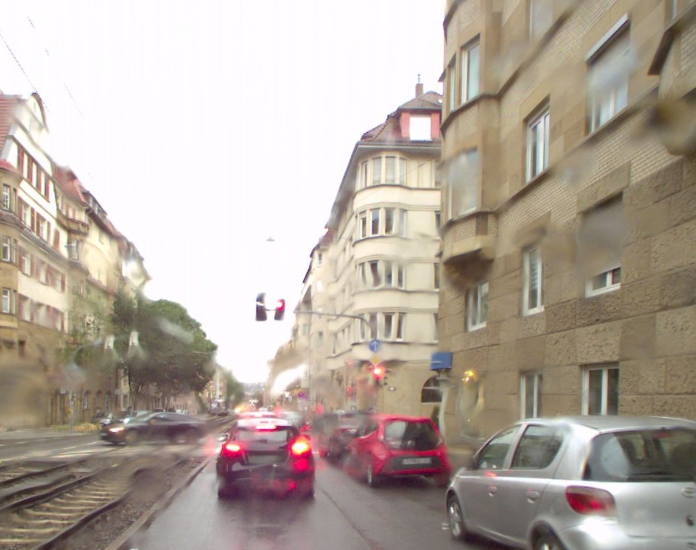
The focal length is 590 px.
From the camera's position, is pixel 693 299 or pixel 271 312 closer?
pixel 693 299

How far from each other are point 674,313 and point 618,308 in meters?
1.55

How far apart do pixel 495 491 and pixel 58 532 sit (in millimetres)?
5724

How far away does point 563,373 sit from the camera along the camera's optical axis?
13858mm

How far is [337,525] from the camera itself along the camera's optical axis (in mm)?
7440

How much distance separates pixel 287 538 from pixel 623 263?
26.2 ft

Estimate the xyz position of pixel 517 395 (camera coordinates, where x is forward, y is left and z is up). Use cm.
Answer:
(1607, -433, -316)

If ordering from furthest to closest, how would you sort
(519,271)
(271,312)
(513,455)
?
(271,312) > (519,271) > (513,455)

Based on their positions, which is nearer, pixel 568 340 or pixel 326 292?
pixel 568 340

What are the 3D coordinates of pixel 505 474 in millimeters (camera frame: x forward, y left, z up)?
(5625, -1465, -1853)

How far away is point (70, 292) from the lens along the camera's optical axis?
48.2 meters

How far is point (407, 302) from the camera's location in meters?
38.5

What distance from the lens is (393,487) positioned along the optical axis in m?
11.6

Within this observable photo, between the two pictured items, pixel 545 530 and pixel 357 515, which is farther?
pixel 357 515

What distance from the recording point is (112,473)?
45.8 feet

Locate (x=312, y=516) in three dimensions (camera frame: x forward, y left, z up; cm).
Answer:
(818, 50, -344)

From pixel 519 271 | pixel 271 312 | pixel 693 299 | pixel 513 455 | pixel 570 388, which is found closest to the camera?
pixel 513 455

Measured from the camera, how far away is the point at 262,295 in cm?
2475

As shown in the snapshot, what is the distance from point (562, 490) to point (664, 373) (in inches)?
278

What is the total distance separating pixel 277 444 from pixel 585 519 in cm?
636

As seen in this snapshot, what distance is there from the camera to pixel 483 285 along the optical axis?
20566mm

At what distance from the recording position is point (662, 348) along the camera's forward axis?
429 inches

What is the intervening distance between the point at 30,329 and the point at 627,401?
1538 inches
